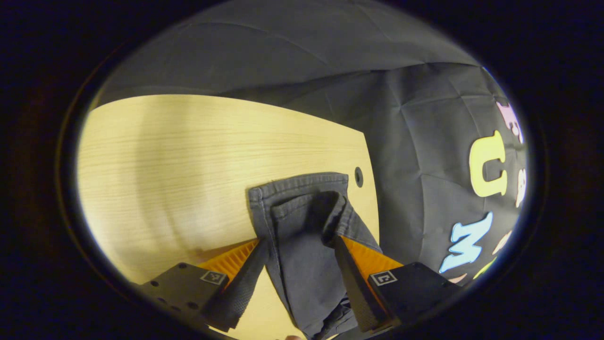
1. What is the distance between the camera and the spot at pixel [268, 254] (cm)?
Approx. 14.7 cm.
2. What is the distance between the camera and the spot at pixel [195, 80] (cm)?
Approx. 47.9 cm.
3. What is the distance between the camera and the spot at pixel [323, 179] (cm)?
Approx. 26.5 cm.
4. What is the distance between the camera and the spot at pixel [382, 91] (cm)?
Approx. 70.7 cm.
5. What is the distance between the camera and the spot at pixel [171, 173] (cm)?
Approx. 10.5 cm.
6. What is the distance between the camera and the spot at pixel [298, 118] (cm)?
Approx. 27.2 cm.
